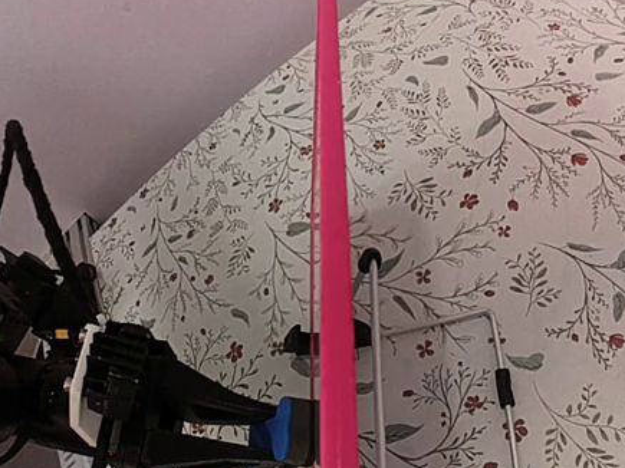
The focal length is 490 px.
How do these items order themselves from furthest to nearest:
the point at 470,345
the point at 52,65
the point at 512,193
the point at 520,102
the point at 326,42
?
1. the point at 52,65
2. the point at 520,102
3. the point at 512,193
4. the point at 470,345
5. the point at 326,42

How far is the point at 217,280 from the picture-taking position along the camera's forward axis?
50.0cm

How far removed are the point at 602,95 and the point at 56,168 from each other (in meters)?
0.71

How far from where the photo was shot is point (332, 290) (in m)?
0.09

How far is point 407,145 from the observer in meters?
0.48

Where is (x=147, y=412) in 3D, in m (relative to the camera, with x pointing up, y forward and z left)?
(-0.097, 0.245, 0.091)

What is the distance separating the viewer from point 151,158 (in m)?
0.74

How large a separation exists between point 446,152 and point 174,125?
44.8 cm

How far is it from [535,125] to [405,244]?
16.8 cm

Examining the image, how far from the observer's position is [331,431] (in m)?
0.08

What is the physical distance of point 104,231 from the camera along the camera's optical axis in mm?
669

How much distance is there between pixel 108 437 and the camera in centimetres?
23.0

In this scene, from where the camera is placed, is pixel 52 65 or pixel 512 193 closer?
pixel 512 193

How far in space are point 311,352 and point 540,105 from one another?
12.34 inches

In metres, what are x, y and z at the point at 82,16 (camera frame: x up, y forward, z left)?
(0.295, 0.570, 0.312)

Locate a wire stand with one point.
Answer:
[505,386]

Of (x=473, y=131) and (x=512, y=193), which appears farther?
(x=473, y=131)

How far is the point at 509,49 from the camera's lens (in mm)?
485
